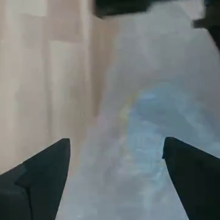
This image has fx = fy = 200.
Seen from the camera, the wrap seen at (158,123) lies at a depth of 0.287 m.
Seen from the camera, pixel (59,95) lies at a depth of 0.250 m.
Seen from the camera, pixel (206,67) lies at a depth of 0.334 m.
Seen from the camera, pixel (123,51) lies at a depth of 0.296 m.
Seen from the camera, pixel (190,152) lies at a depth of 0.088 m.
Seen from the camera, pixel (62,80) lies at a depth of 0.256 m.
